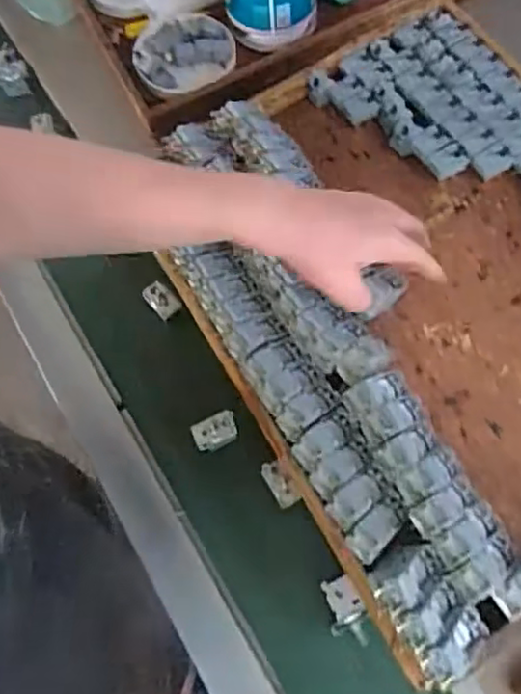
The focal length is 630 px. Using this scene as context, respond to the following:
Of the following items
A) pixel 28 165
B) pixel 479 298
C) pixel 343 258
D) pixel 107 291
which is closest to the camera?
pixel 28 165

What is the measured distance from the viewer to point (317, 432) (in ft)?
1.63

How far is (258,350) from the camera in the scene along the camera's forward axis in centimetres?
51.0

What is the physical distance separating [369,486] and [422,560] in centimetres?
6.2

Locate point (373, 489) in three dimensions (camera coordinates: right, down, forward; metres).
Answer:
(0.087, 0.105, 0.499)

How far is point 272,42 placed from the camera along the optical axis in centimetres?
75.0

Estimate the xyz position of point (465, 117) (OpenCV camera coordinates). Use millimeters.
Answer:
(197, -222, 576)

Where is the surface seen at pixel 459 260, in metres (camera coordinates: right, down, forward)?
(0.183, -0.081, 0.567)

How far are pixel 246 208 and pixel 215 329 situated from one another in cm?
13.8

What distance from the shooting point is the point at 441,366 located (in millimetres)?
546

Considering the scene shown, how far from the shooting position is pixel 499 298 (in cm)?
55.4

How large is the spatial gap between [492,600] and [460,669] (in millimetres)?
50

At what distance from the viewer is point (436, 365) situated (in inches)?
21.52

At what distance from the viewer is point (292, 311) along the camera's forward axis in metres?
0.52

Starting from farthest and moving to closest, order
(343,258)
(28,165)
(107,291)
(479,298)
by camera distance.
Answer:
(107,291)
(479,298)
(343,258)
(28,165)

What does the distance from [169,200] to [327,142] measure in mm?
275

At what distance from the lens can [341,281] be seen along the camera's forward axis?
1.495 ft

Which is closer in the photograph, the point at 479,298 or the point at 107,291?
the point at 479,298

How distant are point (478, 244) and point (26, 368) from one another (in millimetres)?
470

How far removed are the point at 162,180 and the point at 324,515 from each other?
274mm

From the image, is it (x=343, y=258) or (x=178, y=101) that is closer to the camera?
(x=343, y=258)

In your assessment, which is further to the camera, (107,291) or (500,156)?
(107,291)

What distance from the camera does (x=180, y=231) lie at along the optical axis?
0.44m
